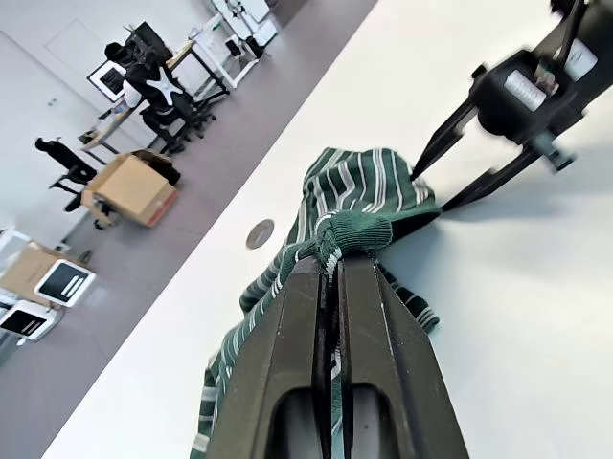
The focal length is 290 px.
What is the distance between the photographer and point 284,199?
44.3cm

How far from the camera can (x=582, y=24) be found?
0.533ft

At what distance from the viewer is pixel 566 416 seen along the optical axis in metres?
0.16

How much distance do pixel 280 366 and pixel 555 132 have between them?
238 mm

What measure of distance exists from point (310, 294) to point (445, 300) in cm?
19.4

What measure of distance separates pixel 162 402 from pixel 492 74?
450 millimetres

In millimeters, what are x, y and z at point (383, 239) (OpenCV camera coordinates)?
(23, -2, 97)

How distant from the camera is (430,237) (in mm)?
265

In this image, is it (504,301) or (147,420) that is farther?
(147,420)

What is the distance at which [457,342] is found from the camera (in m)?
0.21

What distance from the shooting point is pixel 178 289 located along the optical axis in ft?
1.53

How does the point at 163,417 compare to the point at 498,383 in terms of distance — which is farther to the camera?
the point at 163,417

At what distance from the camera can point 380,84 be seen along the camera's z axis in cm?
47.9

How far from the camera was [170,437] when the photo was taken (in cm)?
30.8

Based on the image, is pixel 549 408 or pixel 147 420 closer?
pixel 549 408

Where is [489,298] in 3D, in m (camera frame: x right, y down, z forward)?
(0.129, 0.039, 0.216)

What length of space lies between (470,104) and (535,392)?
0.651ft

